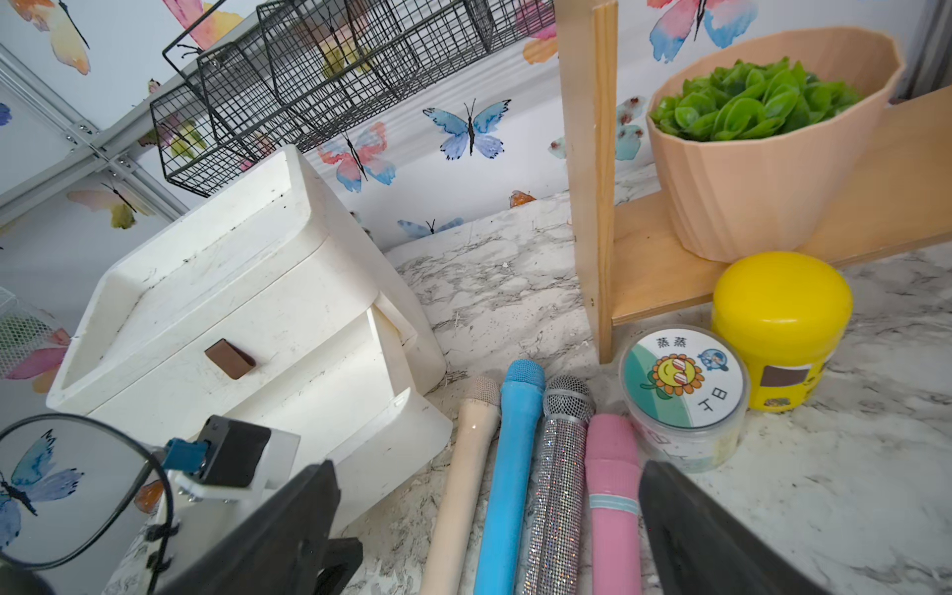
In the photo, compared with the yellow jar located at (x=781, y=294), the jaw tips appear lower.
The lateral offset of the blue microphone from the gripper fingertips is 45 mm right.
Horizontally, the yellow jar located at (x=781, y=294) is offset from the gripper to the right.
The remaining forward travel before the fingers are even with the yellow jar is 138 mm.
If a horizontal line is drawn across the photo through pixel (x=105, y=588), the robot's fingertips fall above it.
